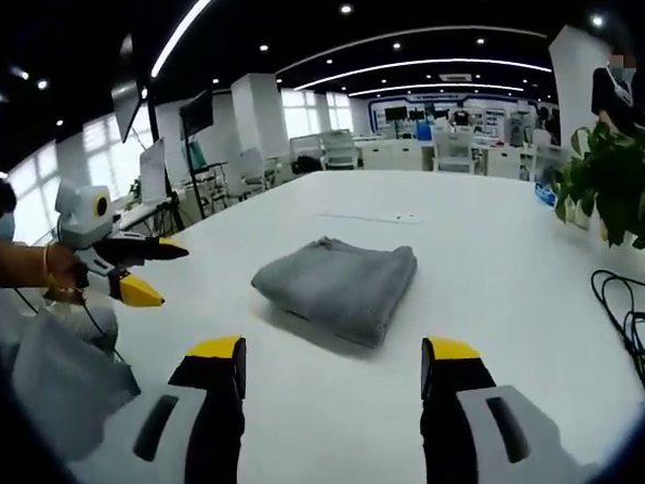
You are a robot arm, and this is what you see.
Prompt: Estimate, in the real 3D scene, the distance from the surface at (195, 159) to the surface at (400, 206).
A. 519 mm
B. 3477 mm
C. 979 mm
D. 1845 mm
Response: D

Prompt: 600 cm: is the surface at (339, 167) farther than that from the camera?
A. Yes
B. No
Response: B

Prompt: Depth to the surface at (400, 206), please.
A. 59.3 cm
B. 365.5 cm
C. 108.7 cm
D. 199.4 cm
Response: A

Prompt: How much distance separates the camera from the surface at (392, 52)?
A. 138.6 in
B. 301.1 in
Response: A

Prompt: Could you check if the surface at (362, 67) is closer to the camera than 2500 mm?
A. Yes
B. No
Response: B

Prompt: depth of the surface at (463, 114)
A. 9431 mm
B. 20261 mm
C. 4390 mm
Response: C

